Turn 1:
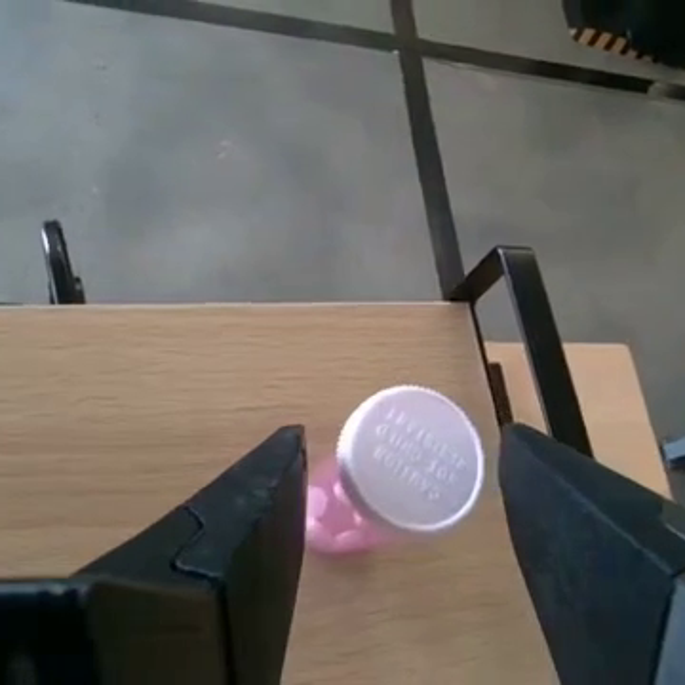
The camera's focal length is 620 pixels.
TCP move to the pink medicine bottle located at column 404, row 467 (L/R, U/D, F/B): left 2 mm / down 2 mm / back 4 mm
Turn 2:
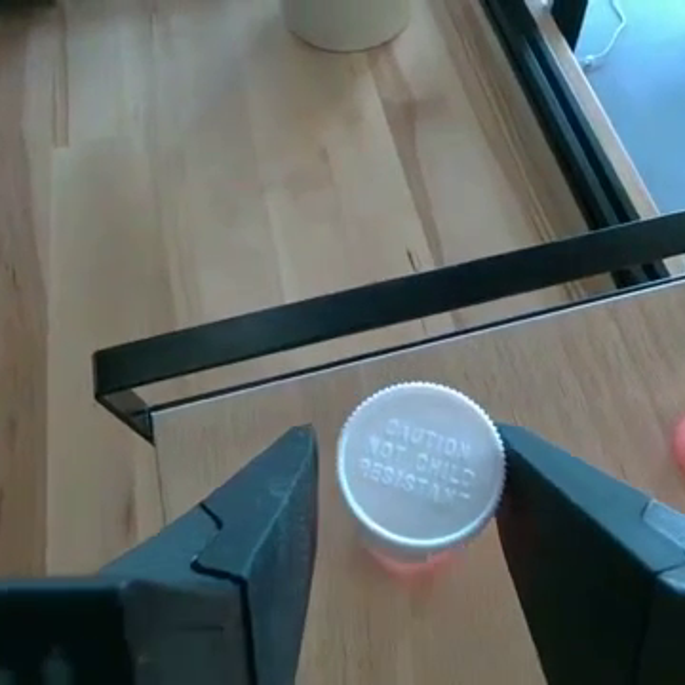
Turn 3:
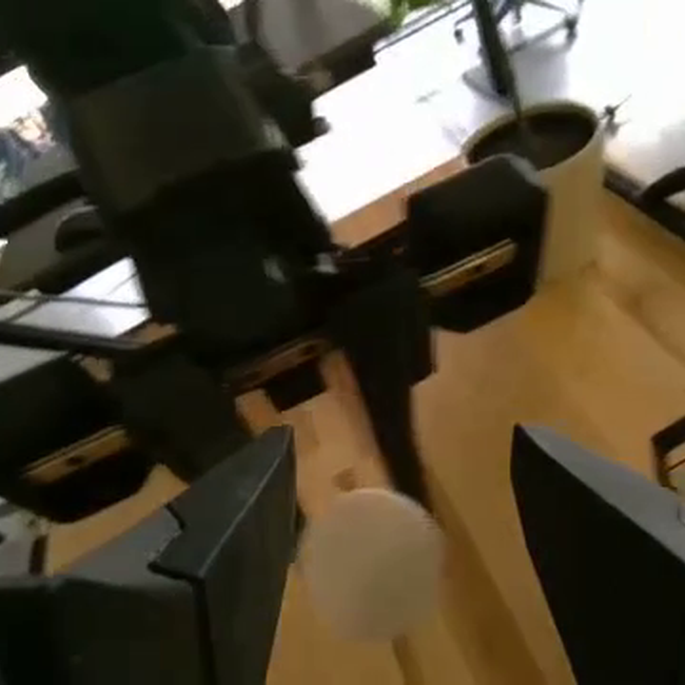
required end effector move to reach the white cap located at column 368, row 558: left 8 mm / down 24 mm / back 1 mm
